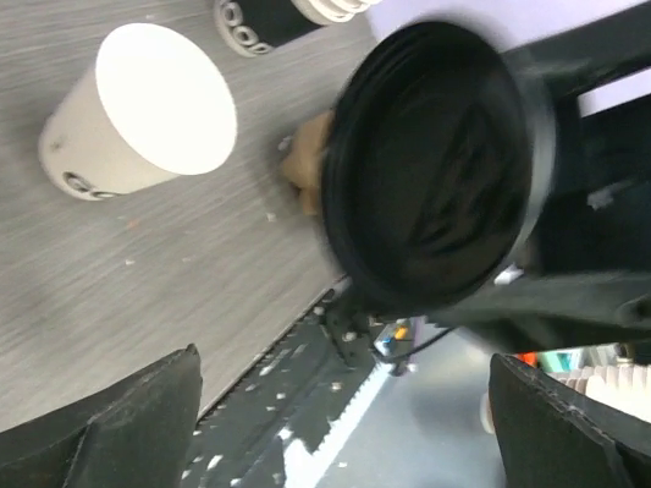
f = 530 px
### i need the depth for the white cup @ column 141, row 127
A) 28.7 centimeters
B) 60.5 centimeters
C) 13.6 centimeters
A

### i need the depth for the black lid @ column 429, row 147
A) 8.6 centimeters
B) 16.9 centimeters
B

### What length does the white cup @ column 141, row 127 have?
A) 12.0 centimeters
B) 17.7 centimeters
A

